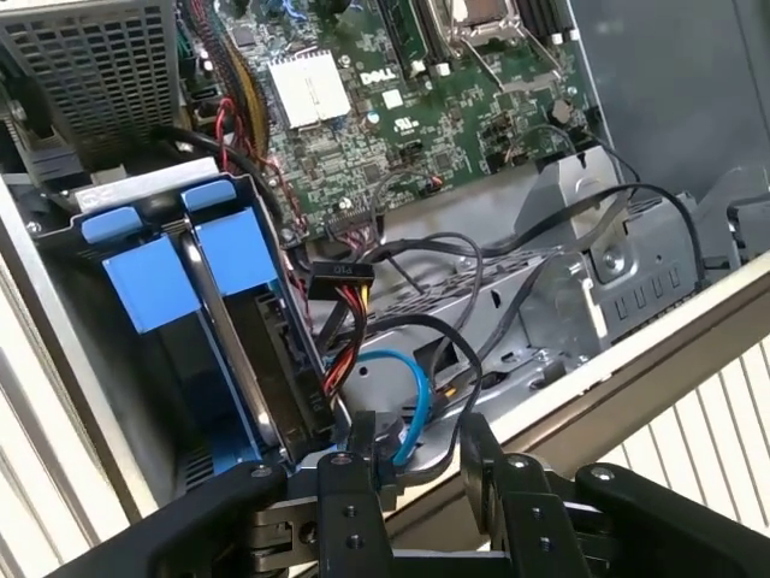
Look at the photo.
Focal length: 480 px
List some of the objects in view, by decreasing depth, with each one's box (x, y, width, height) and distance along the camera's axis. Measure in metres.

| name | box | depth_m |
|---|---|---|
| green motherboard | [219, 0, 372, 240] | 0.368 |
| black cable | [368, 169, 65, 74] | 0.330 |
| black cable | [286, 244, 26, 31] | 0.319 |
| black cable | [478, 255, 75, 105] | 0.267 |
| black cable | [425, 232, 59, 157] | 0.263 |
| black cable | [150, 125, 133, 99] | 0.218 |
| black cable | [315, 231, 167, 124] | 0.199 |
| blue cable | [356, 349, 75, 118] | 0.189 |
| silver heat sink | [0, 0, 178, 165] | 0.183 |
| black power connector | [308, 261, 66, 40] | 0.173 |

